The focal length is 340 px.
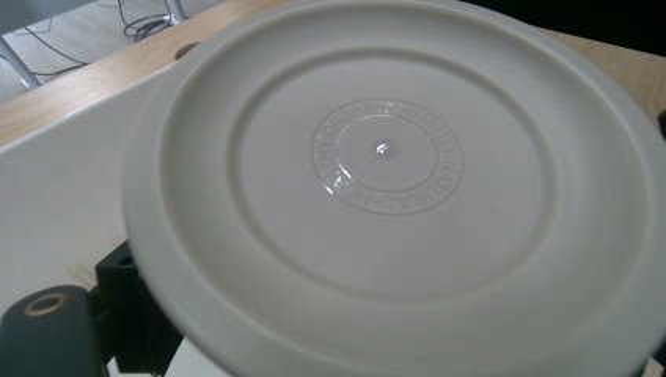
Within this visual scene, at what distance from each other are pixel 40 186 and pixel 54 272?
0.052 m

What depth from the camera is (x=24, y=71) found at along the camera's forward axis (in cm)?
133.5

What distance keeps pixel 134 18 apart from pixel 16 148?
208.8cm

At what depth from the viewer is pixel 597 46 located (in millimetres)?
332

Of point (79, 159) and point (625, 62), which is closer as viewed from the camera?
point (79, 159)

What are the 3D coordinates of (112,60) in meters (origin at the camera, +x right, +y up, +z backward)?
(-0.246, 0.143, -0.377)

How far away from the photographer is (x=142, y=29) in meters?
1.722

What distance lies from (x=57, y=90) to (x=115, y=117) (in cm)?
25.8

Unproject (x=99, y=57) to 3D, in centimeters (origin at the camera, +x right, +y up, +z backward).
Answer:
(-106.8, 60.2, -154.6)

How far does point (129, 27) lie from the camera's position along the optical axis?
1.736m

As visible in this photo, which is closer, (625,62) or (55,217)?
(55,217)

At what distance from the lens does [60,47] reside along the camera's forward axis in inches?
64.06

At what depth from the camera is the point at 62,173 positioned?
0.162 meters

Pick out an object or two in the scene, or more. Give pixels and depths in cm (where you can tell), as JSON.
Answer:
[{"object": "bin wall", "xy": [54, 181], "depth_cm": 16.1}, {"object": "plate", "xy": [393, 189]}]

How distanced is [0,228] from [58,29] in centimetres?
221.0

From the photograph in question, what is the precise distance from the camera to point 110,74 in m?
0.359

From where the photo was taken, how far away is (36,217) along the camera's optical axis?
0.162 meters
